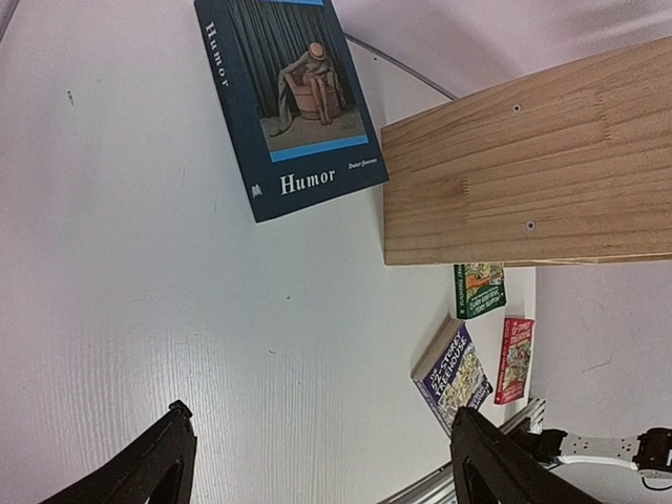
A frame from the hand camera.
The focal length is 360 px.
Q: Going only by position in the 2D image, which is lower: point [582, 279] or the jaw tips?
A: The jaw tips.
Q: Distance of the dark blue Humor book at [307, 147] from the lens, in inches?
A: About 14.4 inches.
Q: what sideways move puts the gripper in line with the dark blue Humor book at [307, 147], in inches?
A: 0.8 inches to the left.
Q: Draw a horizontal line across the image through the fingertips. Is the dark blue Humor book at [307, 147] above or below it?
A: Above.
